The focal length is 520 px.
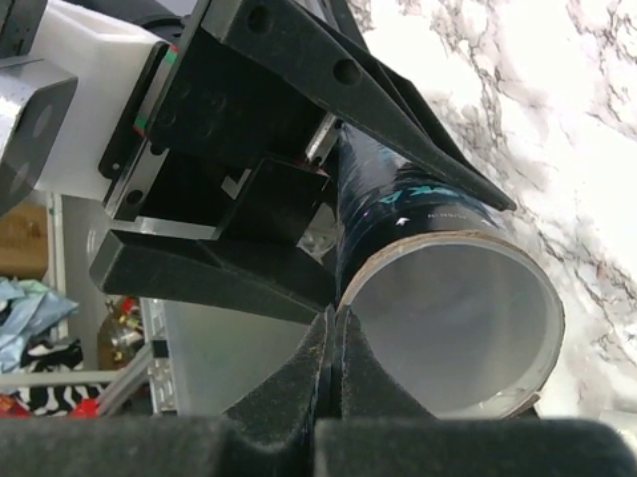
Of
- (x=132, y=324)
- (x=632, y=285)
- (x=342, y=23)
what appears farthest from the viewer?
(x=132, y=324)

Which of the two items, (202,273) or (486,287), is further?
(202,273)

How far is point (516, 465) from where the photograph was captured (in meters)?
0.03

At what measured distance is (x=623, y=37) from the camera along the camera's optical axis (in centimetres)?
35.7

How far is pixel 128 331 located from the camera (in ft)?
7.17

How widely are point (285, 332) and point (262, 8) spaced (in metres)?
0.49

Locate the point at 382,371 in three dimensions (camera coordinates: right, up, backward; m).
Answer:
(0.012, -0.025, -0.096)

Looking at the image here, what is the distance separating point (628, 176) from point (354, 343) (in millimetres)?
313

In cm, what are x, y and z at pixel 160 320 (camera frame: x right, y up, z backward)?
(-26.3, -13.8, -89.1)

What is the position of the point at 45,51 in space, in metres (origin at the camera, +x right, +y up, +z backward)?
(-0.074, 0.051, -0.148)

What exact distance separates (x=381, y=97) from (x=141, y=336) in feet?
6.96

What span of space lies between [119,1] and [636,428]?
35.6 centimetres

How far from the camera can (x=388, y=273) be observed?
0.16 metres

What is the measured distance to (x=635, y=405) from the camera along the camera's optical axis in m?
0.32

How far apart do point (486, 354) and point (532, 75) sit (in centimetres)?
32.5

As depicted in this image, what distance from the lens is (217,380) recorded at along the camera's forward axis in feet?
2.38

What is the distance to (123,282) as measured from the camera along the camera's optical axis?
17.9cm

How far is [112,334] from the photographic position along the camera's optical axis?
2.28 metres

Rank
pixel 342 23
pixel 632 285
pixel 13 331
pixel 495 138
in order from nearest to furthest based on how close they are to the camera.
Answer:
pixel 632 285 → pixel 495 138 → pixel 342 23 → pixel 13 331

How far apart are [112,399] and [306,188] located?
2.873ft

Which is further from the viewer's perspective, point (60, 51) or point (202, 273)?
point (202, 273)

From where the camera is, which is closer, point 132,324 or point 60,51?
point 60,51

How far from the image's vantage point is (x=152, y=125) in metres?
0.17
